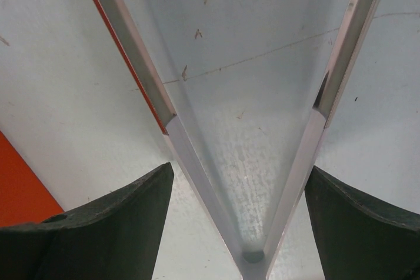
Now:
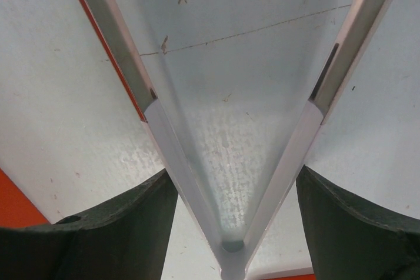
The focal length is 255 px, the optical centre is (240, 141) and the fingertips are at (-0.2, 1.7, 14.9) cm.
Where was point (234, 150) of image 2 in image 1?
[250, 163]
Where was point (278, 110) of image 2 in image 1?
[287, 123]
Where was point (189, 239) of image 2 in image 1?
[212, 252]
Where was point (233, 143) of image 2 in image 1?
[249, 156]
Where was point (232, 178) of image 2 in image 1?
[249, 189]
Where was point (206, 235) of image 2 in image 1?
[228, 247]
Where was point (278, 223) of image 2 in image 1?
[297, 233]
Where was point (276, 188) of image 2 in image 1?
[289, 194]
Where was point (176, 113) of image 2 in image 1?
[196, 131]
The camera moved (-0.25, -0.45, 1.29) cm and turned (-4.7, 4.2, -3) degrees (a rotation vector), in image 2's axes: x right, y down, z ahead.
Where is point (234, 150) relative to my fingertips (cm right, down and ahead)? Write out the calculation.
Same point in image 1: (250, 163)
Lens distortion: small
Corrected for the turn = (250, 163) rotated by (4.7, -4.2, 3) degrees = (231, 142)
Shift in y = 142 - 150 = -8 px, too small to triangulate
Estimated depth ≈ 14.4 cm
Right of the camera = (x - centre x) × depth / focal length = (234 - 240) × 14.4 / 255 = -0.3 cm
Down from the camera = (y - centre y) × depth / focal length = (150 - 141) × 14.4 / 255 = 0.5 cm
Offset = (right, down, depth) - fingertips = (-0.3, 0.5, 14.4) - (-0.2, 1.7, 14.9) = (-0.1, -1.2, -0.5) cm
Is that point where the fingertips would close? maybe
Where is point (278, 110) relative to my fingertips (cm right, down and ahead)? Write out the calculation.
Same point in image 1: (287, 123)
Lens distortion: small
Corrected for the turn = (287, 123) rotated by (4.7, -4.2, 3) degrees = (270, 104)
Shift in x = 270 - 278 = -8 px, too small to triangulate
Estimated depth ≈ 13.0 cm
Right of the camera = (x - centre x) × depth / focal length = (278 - 240) × 13.0 / 255 = 1.9 cm
Down from the camera = (y - centre y) × depth / focal length = (110 - 141) × 13.0 / 255 = -1.6 cm
Offset = (right, down, depth) - fingertips = (1.9, -1.6, 13.0) - (-0.2, 1.7, 14.9) = (2.1, -3.3, -1.9) cm
Is that point where the fingertips would close? no
